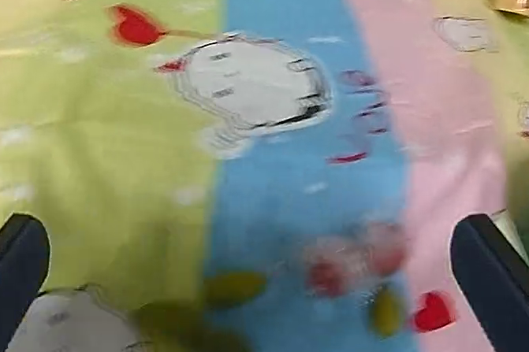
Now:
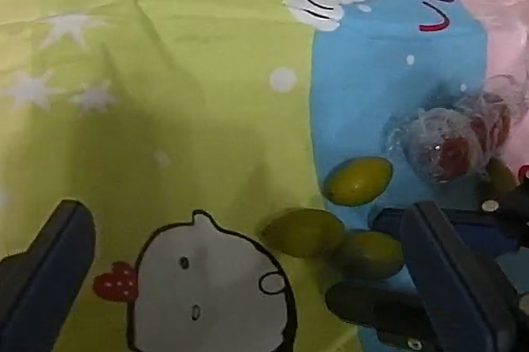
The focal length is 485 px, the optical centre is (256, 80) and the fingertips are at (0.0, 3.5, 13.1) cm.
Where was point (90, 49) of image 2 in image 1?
[29, 155]
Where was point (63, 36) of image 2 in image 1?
[12, 143]
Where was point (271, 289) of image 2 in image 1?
out of view
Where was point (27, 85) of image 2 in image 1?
out of view
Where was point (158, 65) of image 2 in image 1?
[77, 174]
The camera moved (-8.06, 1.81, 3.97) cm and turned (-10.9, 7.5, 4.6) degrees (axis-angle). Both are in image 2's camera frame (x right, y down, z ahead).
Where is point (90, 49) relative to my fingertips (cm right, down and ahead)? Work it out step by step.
Match in image 1: (29, 155)
Lens distortion: too large to triangulate
Estimated depth ≈ 16.6 cm
Right of the camera ≈ -6.0 cm
Down from the camera ≈ -1.1 cm
From the fingertips = (right, down, depth) - fingertips = (-6.0, -1.1, 16.6) - (0.0, 3.5, 13.1) = (-6.0, -4.6, 3.5) cm
Would closing now pinch that exact spot? no
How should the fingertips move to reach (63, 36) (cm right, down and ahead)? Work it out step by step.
Match in image 1: (12, 143)
Lens distortion: too large to triangulate
Estimated depth ≈ 16.4 cm
Right of the camera ≈ -6.9 cm
Down from the camera ≈ -1.6 cm
From the fingertips = (right, down, depth) - fingertips = (-6.9, -1.6, 16.4) - (0.0, 3.5, 13.1) = (-6.9, -5.1, 3.3) cm
Would closing now pinch that exact spot? no
